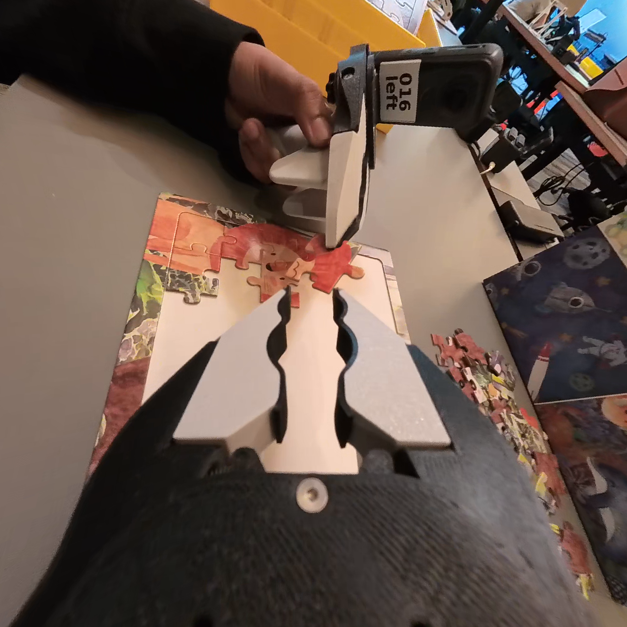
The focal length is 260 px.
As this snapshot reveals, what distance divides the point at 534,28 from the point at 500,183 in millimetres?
2604

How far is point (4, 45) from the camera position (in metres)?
0.184

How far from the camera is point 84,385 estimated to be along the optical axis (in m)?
0.134

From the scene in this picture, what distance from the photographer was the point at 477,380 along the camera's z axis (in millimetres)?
245

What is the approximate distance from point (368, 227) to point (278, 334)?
224 millimetres

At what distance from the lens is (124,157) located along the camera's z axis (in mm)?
200

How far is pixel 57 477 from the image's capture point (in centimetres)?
11.7

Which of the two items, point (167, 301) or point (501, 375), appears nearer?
point (167, 301)

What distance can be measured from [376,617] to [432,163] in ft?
1.701

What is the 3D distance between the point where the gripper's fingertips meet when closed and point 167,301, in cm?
9.5

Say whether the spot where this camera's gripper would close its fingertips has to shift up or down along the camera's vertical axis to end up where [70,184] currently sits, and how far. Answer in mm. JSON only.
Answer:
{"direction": "up", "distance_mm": 71}

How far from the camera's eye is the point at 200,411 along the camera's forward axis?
0.070m

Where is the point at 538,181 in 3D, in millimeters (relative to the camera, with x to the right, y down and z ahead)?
(1955, -1145, 2281)

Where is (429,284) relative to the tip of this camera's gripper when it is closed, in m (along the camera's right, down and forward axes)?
(0.127, -0.017, 0.135)

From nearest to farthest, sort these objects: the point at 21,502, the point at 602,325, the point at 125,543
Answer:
the point at 125,543 → the point at 21,502 → the point at 602,325

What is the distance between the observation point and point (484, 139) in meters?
0.590

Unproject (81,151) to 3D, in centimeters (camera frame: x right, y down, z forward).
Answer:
(-16.5, -11.6, 18.8)

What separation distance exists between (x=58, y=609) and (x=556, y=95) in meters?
3.763

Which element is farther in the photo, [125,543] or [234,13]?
[234,13]

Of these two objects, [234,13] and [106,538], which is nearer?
[106,538]

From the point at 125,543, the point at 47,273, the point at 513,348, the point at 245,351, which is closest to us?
the point at 125,543

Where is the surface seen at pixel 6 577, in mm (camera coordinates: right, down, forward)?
(-117, 101, 101)

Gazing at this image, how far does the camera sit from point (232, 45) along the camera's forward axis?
7.09 inches

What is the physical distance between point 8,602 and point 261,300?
170mm

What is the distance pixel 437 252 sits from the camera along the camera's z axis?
322 millimetres

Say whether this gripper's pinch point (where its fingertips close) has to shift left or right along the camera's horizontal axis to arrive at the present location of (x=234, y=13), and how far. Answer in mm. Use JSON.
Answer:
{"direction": "left", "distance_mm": 91}

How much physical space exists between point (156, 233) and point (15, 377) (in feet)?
0.360
